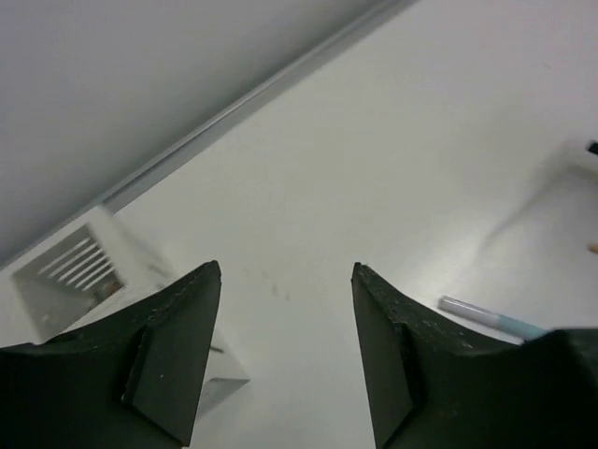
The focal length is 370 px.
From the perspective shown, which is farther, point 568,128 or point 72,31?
point 568,128

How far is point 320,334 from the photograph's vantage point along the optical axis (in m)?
0.388

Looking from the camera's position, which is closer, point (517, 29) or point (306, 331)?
point (306, 331)

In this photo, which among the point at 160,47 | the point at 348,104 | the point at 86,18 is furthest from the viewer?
the point at 348,104

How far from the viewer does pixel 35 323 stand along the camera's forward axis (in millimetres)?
291

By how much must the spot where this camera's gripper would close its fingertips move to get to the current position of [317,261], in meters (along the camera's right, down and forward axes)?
(0.024, 0.023, 0.270)

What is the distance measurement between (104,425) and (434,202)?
417 millimetres

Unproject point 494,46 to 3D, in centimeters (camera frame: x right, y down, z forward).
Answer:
(27.4, -25.4, 51.6)

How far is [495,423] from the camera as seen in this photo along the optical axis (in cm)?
4.8

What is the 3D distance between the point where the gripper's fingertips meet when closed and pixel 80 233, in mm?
258

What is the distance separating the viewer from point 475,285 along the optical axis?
390 millimetres

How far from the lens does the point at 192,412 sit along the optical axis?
115mm

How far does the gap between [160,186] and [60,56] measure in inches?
6.87

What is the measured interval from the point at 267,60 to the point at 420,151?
268 millimetres

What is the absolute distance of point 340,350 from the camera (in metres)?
0.379

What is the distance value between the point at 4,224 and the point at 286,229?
36.0cm

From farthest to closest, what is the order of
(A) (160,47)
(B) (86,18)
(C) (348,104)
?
(C) (348,104)
(A) (160,47)
(B) (86,18)

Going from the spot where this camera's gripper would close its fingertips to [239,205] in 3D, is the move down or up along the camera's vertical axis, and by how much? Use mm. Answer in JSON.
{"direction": "up", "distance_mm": 43}

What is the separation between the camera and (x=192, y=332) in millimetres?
115

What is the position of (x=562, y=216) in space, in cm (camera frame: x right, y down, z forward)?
(29.3, -0.9, 40.9)

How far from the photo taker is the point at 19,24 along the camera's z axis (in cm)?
33.7

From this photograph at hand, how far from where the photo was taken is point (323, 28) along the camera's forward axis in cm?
57.6

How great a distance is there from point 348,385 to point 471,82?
0.420m

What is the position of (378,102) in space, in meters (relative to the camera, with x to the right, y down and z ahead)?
(0.104, -0.167, 0.497)

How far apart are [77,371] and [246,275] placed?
1.204ft

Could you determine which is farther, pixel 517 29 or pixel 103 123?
pixel 517 29

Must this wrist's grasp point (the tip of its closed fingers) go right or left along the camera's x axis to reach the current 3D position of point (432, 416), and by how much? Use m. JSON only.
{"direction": "right", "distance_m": 0.030}
